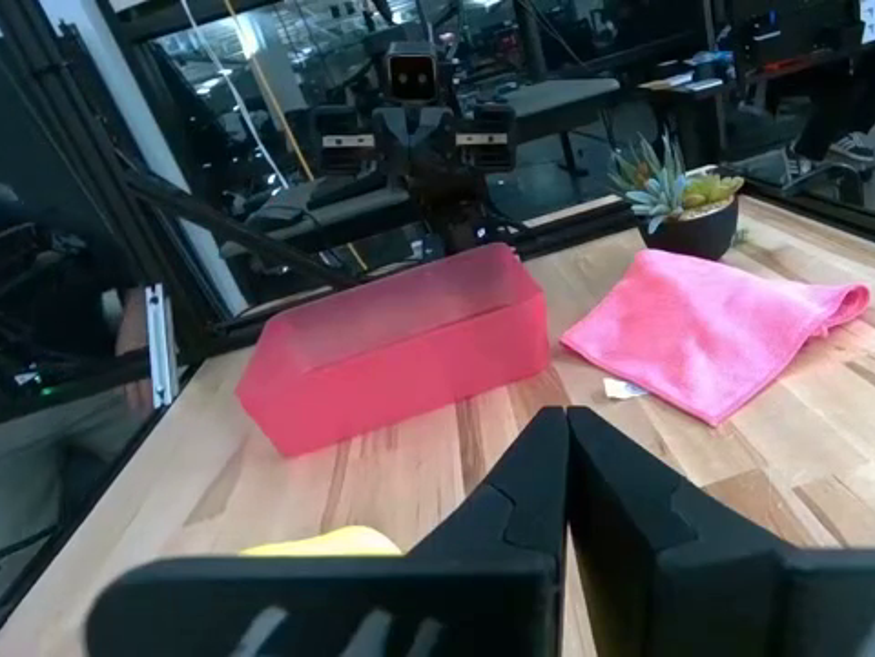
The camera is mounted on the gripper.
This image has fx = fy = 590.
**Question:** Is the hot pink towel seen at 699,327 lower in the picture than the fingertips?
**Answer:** No.

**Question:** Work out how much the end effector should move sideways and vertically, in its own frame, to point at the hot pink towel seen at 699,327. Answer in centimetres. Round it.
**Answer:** 13 cm right; 10 cm down.

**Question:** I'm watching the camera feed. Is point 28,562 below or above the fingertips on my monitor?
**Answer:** Below.

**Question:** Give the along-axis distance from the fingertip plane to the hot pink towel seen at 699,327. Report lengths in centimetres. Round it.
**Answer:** 33 cm.

